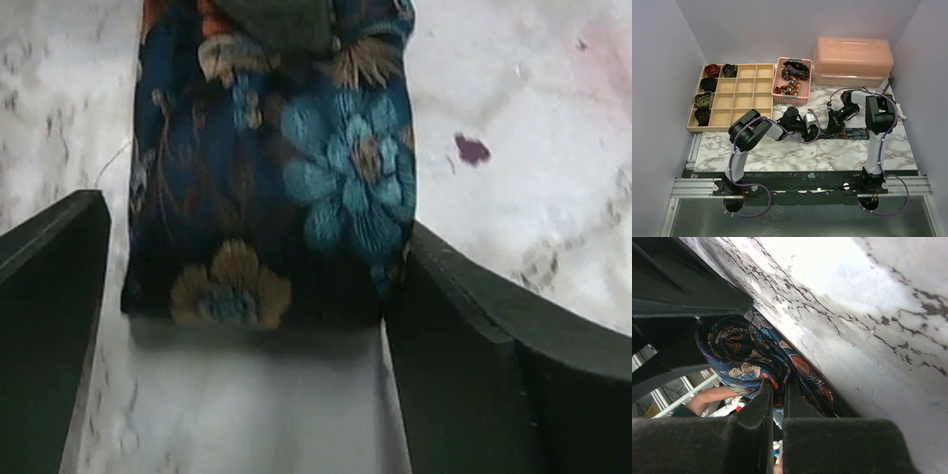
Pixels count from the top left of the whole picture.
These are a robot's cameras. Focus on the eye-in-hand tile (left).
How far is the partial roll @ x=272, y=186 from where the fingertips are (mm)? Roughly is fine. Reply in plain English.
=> From the end effector fingertips to the partial roll @ x=272, y=186 it is 31 millimetres.
